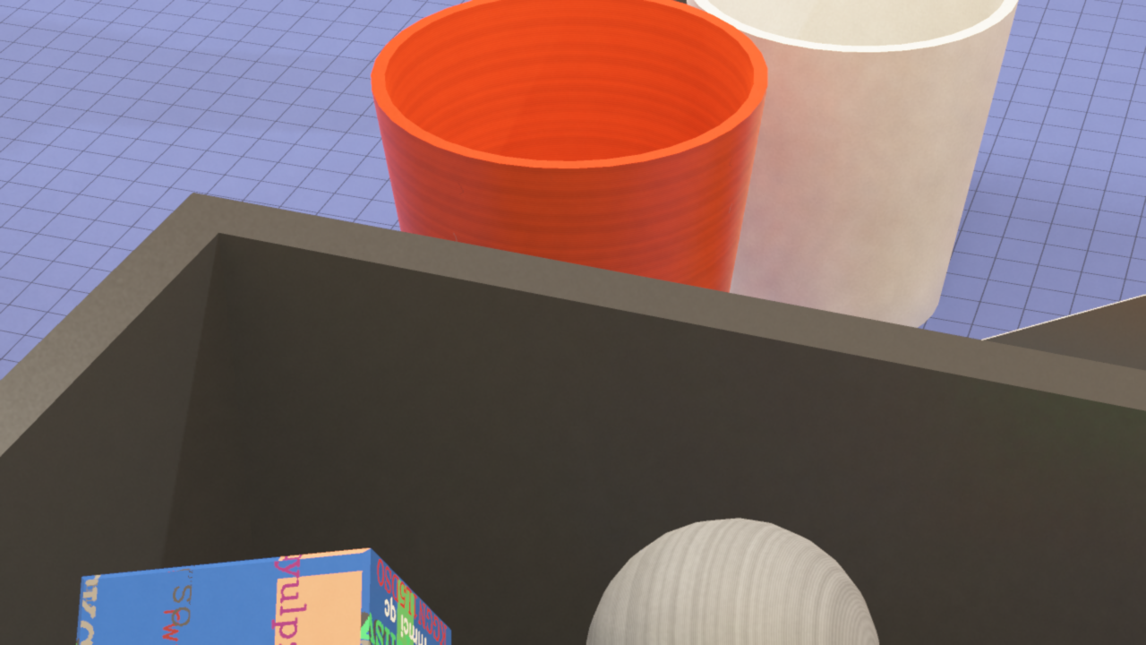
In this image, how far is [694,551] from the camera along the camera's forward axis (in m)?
0.32

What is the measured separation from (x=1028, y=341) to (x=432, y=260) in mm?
227

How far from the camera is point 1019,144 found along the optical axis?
2.184ft

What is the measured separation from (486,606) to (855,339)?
3.79 inches

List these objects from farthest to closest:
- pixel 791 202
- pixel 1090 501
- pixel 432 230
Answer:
pixel 791 202
pixel 432 230
pixel 1090 501

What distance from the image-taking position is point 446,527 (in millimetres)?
410

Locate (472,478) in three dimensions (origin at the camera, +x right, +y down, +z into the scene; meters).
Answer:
(-0.018, 0.028, 0.401)

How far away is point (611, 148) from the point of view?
531 mm

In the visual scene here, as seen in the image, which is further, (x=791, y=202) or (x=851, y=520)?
(x=791, y=202)

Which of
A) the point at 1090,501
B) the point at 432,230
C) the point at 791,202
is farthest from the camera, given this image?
the point at 791,202

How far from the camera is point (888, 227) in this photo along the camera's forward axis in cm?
55.2

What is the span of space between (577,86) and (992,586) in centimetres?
19.4

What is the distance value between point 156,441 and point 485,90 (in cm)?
16.3

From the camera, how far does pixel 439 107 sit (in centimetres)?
51.2

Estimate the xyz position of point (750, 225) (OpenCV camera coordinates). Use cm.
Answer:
(4.5, -2.4, 56.3)

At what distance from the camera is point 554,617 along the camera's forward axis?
41.2 cm

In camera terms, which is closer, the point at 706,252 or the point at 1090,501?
the point at 1090,501

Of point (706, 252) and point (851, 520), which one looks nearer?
point (851, 520)

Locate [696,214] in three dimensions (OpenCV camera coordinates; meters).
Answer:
(0.026, -0.022, 0.466)

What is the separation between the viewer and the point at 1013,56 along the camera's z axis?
2.344ft

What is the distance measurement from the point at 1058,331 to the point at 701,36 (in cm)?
13.0

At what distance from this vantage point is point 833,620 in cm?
31.2

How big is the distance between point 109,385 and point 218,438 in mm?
44
